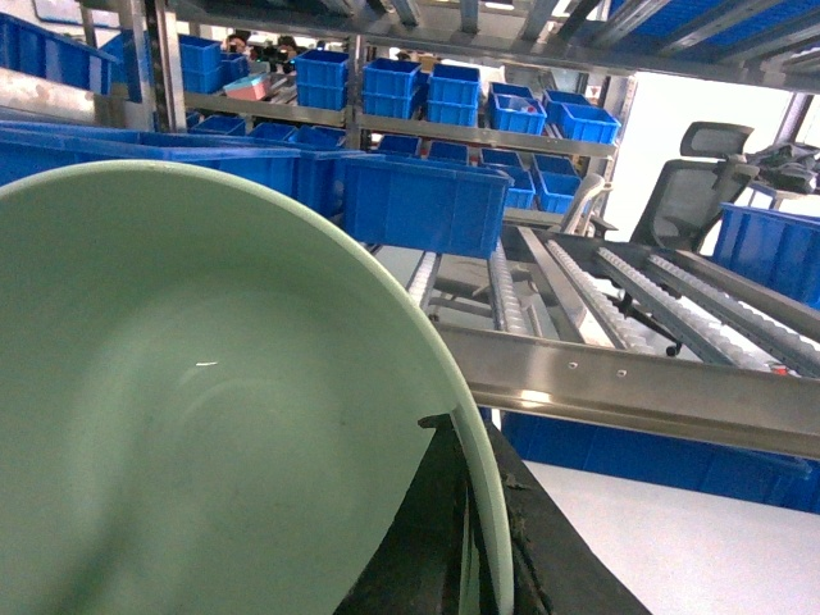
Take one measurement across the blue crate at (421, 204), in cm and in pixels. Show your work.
True size: about 31.7 cm
Endpoints: (345, 194), (501, 215)
Size in the image = sqrt((501 - 345)^2 + (215 - 194)^2) = 157 px
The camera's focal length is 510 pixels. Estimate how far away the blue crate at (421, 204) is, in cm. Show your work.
Distance = focal length * true size / size in the image = 510 * 31.7 / 157 = 103.0 cm
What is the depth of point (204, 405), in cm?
12.0
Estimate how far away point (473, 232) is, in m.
1.052
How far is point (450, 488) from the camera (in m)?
0.075
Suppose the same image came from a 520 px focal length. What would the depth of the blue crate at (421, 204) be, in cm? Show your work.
Distance = focal length * true size / size in the image = 520 * 31.7 / 157 = 105.0 cm
